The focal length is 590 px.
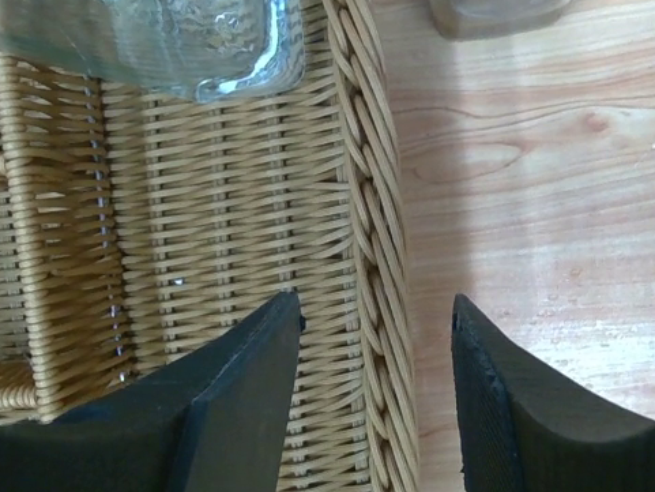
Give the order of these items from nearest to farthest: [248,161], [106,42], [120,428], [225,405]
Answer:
[120,428], [225,405], [106,42], [248,161]

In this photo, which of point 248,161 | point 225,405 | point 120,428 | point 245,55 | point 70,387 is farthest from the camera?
point 248,161

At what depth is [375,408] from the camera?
0.190 m

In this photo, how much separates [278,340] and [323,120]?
13.3cm

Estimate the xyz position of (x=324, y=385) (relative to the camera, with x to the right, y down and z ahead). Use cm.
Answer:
(0.0, 5.8, 24.9)

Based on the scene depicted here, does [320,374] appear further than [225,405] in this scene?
Yes

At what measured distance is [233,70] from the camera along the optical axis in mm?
210

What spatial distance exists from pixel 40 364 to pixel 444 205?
0.160m

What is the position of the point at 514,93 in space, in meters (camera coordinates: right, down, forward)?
(0.076, -0.062, 0.228)

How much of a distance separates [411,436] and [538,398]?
11.5 cm

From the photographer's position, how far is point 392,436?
0.188 m

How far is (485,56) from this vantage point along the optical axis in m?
0.230

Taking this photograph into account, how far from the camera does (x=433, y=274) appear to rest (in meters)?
0.242

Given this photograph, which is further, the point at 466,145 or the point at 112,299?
the point at 112,299

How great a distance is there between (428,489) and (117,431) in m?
0.214

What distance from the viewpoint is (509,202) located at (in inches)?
9.14

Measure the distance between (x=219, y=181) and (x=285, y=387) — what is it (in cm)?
13.6

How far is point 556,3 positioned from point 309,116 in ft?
0.338

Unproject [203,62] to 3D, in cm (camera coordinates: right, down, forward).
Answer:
(-4.1, -6.3, 20.3)

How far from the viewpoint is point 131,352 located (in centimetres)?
26.5

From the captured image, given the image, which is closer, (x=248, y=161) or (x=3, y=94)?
(x=3, y=94)

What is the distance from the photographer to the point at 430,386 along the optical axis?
0.247m

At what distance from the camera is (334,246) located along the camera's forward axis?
243mm
